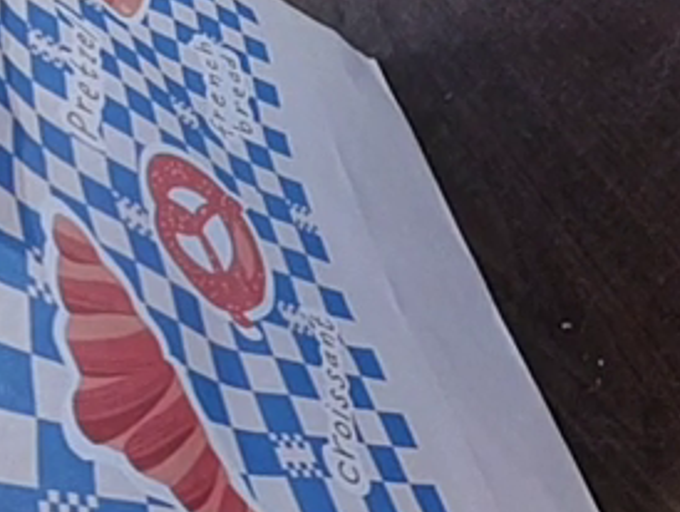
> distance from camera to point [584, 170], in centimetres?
34.4 centimetres.
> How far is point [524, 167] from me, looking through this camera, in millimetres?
362 millimetres.
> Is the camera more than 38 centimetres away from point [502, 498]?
No.
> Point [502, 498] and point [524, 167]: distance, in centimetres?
16.2 centimetres.
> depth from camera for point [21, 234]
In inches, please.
5.9 inches.
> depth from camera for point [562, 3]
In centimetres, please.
37.8 centimetres.
